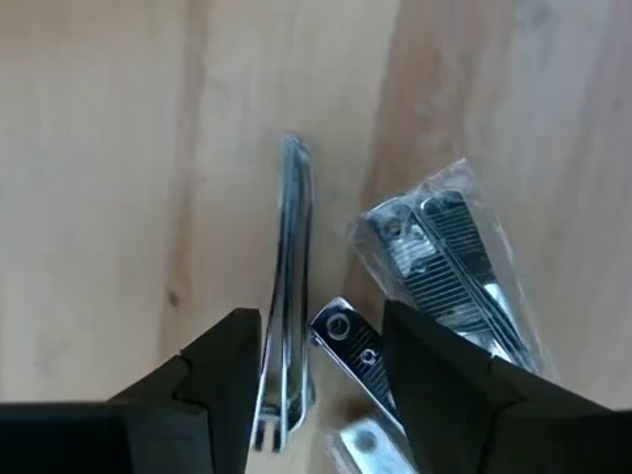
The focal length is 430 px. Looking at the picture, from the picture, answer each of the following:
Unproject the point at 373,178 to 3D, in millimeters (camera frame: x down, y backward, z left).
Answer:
(-14, -102, -13)

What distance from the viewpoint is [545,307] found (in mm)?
112

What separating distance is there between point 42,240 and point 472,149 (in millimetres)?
108

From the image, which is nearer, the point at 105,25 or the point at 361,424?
the point at 105,25

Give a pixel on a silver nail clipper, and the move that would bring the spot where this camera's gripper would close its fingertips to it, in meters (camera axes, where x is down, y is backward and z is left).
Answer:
[290,285], offset (-0.008, 0.001, 0.007)

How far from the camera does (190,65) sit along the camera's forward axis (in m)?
0.095

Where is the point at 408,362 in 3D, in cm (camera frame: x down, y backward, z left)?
(2.6, -8.9, -1.9)

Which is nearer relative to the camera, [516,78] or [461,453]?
[461,453]

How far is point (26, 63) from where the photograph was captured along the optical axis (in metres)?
0.093

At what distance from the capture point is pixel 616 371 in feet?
0.385

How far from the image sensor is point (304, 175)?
10.2 centimetres

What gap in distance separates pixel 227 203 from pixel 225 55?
3.4cm

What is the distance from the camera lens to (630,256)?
0.358 ft

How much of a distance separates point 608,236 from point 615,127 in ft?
0.084

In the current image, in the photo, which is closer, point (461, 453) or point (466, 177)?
point (461, 453)

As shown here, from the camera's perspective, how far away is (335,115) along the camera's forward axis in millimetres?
98

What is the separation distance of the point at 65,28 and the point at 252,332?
3.15 inches

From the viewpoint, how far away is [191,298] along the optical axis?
0.361 ft
